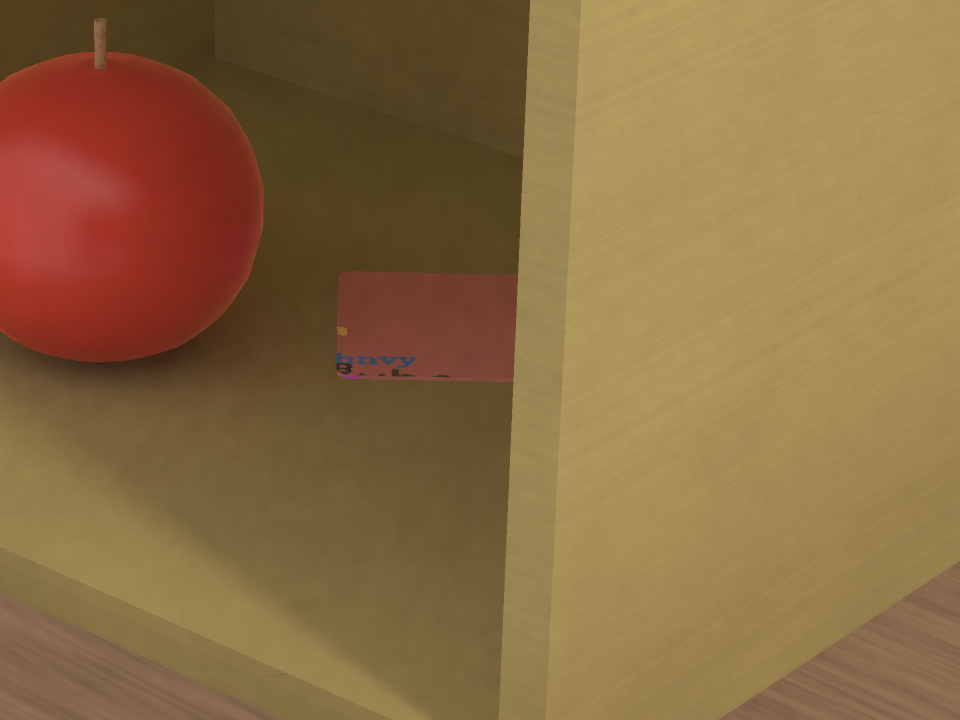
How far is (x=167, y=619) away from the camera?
68.4 cm

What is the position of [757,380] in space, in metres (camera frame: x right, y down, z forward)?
(0.048, 0.004, 0.653)

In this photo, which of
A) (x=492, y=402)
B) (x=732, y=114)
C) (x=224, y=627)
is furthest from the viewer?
(x=492, y=402)

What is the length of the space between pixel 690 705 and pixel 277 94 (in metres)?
0.302

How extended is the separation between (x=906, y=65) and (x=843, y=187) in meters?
0.025

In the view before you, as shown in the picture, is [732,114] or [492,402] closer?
[732,114]

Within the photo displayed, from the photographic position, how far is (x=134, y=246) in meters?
0.747

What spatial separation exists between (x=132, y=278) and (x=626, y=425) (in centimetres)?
16.0

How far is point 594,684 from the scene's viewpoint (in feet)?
2.096

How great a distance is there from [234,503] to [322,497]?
17 mm

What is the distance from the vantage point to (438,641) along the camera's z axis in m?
0.680

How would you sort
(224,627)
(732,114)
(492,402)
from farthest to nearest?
1. (492,402)
2. (224,627)
3. (732,114)

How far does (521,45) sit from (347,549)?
208mm

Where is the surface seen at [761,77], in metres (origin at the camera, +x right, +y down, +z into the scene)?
(0.047, -0.047, 0.625)

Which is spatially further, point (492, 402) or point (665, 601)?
point (492, 402)

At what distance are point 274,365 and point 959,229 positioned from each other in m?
0.160

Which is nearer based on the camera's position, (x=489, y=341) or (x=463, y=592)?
(x=463, y=592)

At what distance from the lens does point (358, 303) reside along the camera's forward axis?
0.812m

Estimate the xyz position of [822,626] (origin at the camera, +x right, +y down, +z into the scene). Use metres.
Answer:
(0.064, 0.050, 0.699)

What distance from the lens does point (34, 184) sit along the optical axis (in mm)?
747

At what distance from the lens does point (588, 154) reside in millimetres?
590

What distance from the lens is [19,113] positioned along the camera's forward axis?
0.755m

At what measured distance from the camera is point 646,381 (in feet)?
2.046
